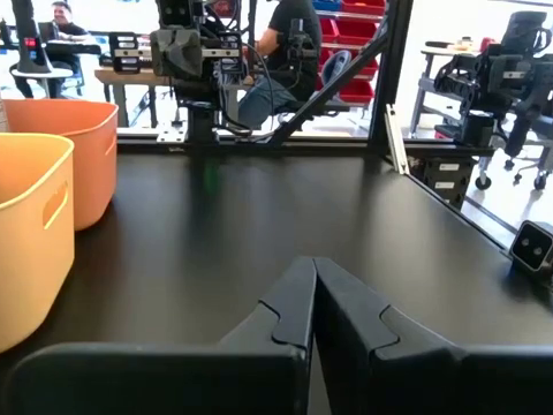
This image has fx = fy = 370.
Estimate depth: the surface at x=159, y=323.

Roughly 328 mm

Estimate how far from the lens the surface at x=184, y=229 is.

Roughly 465 mm

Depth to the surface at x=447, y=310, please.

Roughly 361 mm

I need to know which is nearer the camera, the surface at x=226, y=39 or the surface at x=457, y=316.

The surface at x=457, y=316

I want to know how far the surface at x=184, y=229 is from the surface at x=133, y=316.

Roughly 150 mm

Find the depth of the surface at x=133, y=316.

Roughly 332 mm

